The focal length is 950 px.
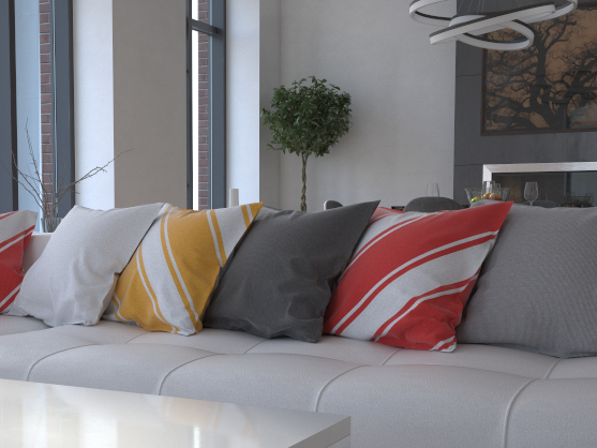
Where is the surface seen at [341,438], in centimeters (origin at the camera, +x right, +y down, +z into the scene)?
(7, 37, 161)

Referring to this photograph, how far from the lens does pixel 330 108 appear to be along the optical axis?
27.5 feet

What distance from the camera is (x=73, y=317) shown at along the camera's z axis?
10.1 feet

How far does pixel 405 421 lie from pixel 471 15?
4358mm

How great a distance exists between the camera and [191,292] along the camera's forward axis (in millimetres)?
2898

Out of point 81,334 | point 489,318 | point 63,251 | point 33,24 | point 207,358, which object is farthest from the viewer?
point 33,24

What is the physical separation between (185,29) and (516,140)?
9.58ft

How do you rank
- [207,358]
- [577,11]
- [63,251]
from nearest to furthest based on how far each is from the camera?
[207,358] → [63,251] → [577,11]

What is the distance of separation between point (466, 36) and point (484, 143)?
183 cm

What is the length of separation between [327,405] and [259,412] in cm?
44

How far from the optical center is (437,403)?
201cm

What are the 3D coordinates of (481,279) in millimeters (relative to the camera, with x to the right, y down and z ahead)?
(504, 155, 2676)

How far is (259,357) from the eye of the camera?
239 cm

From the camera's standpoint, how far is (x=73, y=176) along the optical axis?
6766 mm

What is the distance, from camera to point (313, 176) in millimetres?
9019

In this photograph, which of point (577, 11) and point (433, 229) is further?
point (577, 11)

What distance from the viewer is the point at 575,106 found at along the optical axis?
7749 millimetres

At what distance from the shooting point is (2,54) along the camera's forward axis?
20.3ft

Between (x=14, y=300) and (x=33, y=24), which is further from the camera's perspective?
(x=33, y=24)

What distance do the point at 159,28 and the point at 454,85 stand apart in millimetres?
2730

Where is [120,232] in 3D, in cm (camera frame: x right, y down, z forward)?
(-60, 3, 317)

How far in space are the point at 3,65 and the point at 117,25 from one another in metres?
0.91

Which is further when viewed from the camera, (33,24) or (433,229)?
(33,24)
